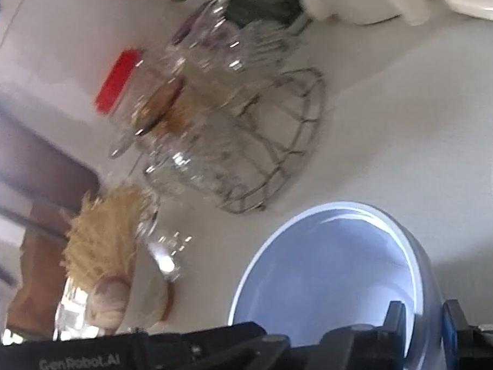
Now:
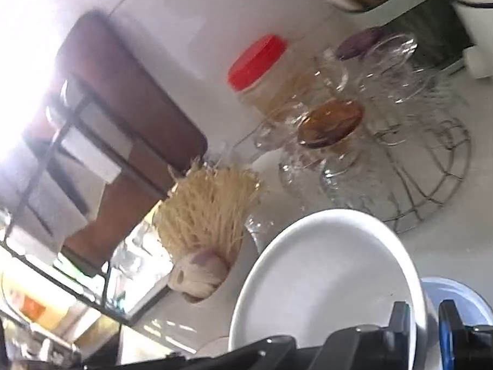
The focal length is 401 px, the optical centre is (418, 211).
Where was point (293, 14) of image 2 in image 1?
[142, 24]
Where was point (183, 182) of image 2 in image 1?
[76, 220]
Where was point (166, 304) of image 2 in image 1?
hidden
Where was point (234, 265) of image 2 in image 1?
[133, 281]
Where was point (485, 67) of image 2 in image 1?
[325, 5]
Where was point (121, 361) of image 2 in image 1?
out of view
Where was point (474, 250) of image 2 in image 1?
[341, 187]
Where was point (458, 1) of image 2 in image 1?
out of view
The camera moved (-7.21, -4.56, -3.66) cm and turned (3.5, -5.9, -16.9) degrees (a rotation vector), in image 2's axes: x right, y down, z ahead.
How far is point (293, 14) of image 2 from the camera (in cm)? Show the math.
In image 1: (142, 24)
Lens distortion: too large to triangulate
Estimated depth ~ 49.3 cm
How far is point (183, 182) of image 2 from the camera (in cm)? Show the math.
In image 1: (76, 220)
Lens distortion: too large to triangulate
Estimated depth ~ 43.0 cm
